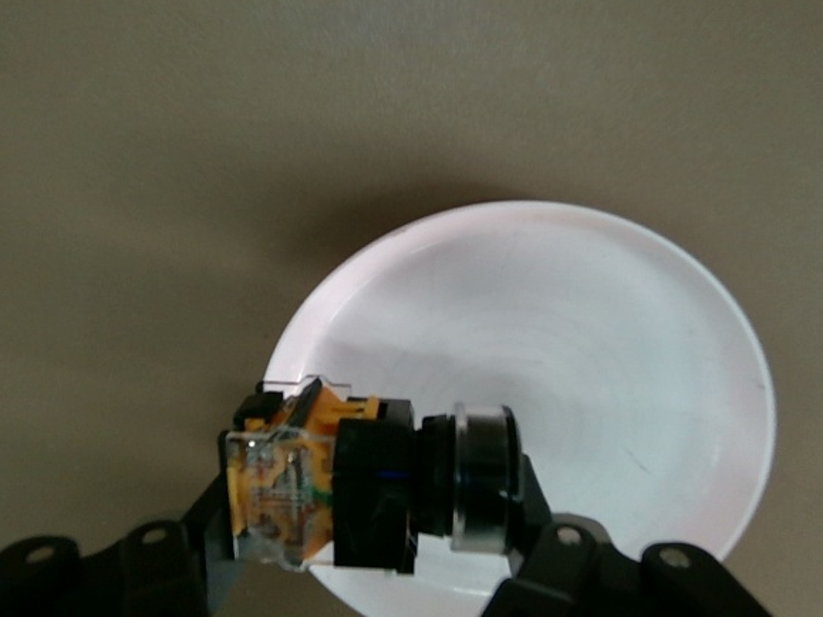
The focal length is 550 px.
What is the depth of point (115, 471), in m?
0.224
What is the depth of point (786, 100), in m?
0.182
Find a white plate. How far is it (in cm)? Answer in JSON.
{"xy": [557, 312], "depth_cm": 19.9}
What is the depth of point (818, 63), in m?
0.178
